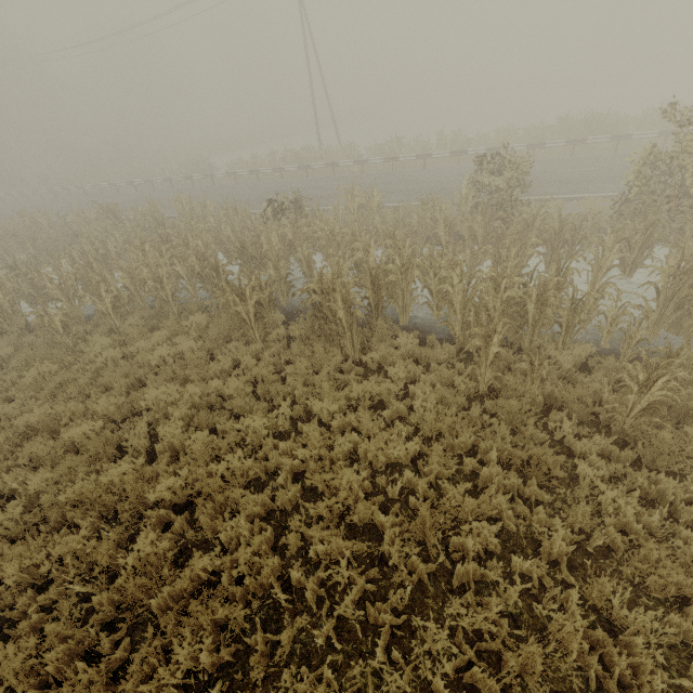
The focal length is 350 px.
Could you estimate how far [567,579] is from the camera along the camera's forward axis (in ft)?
13.1

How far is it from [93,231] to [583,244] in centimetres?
1926

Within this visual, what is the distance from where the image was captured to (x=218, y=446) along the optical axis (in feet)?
20.1

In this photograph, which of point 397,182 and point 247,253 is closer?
point 247,253

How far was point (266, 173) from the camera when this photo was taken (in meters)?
26.7

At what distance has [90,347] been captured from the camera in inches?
352

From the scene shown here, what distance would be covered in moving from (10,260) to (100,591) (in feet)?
56.8

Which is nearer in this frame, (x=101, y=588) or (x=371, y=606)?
(x=371, y=606)

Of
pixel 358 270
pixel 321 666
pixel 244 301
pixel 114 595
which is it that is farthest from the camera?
pixel 358 270

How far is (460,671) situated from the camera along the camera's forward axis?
3553 mm

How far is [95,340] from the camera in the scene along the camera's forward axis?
896cm

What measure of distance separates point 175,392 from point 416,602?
5.60 metres

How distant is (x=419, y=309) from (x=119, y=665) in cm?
845

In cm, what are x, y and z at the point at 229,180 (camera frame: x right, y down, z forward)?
(-937, -1326, 2764)

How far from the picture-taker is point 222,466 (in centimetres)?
523

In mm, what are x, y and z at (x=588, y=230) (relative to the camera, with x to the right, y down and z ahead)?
(7104, -3417, 10172)

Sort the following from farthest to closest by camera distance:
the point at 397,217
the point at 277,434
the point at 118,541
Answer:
the point at 397,217, the point at 277,434, the point at 118,541

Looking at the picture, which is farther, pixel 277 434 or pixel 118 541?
pixel 277 434

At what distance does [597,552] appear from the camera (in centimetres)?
423

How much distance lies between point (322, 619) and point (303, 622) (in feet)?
0.74

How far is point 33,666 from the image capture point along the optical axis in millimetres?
3895
